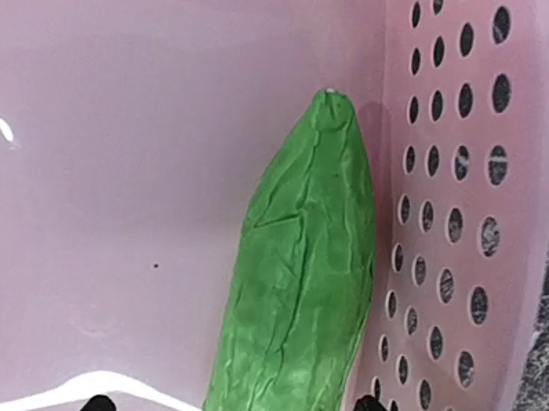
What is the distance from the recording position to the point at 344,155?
0.12m

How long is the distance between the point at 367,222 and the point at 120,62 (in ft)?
0.31

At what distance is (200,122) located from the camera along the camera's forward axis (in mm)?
151

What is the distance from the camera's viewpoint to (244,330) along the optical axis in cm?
12.4

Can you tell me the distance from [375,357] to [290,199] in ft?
0.22

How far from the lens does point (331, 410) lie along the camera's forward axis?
129 mm

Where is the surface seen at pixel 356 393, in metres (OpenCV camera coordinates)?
(0.031, 0.068, 0.161)

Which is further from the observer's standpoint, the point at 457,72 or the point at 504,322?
the point at 457,72

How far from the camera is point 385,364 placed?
0.14 m

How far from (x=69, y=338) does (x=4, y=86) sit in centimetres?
9.4

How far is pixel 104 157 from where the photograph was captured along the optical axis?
0.15 meters

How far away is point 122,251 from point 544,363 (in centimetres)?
17.9

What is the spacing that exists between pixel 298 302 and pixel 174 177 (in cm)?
6.0

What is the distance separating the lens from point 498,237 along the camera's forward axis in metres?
0.09

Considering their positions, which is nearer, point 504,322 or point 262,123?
point 504,322

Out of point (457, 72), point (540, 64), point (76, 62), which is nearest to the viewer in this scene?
point (540, 64)

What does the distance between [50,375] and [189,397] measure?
54 mm

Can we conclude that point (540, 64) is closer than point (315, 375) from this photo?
Yes

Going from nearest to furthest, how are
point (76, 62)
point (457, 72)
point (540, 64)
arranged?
point (540, 64), point (457, 72), point (76, 62)

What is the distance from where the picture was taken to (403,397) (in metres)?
0.12

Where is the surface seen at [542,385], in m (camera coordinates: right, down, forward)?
(0.120, 0.080, 0.178)

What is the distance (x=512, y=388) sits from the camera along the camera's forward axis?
0.08 m

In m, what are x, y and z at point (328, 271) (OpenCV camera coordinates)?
(0.014, 0.017, 0.122)
